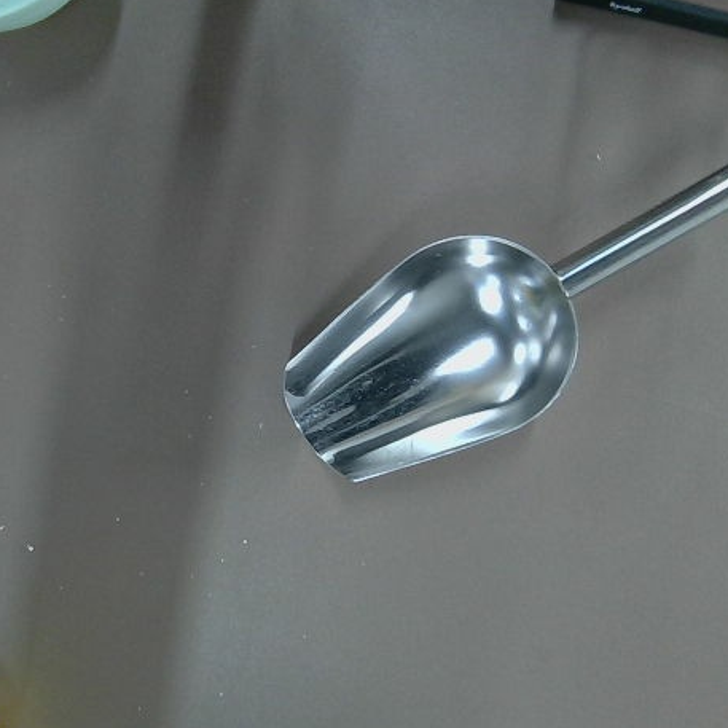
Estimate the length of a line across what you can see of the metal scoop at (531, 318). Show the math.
True size ≈ 7.9 cm
Endpoints: (506, 241), (557, 395)
Apparent size = √((557 - 506)² + (395 - 241)²) = 162 px
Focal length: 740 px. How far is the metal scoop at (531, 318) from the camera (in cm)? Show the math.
Distance from the camera = focal length · true size / apparent size = 740 · 7.9 / 162 = 36.1 cm
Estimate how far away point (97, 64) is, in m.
0.388
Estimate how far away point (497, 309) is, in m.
0.352
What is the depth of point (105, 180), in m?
0.391
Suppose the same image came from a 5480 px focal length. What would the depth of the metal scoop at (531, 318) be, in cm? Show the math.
Distance from the camera = focal length · true size / apparent size = 5480 · 7.9 / 162 = 267.2 cm
